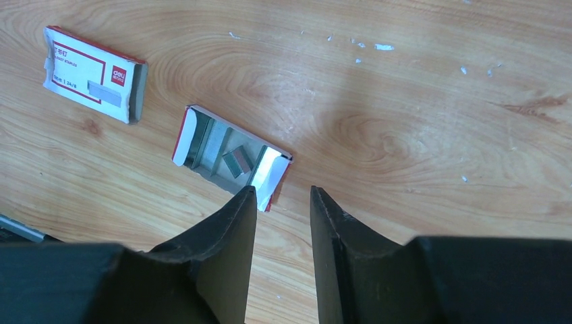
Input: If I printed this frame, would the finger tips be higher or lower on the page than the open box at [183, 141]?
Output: Lower
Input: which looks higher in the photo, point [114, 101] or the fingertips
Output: Point [114, 101]
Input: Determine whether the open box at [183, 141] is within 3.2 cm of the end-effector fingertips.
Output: No
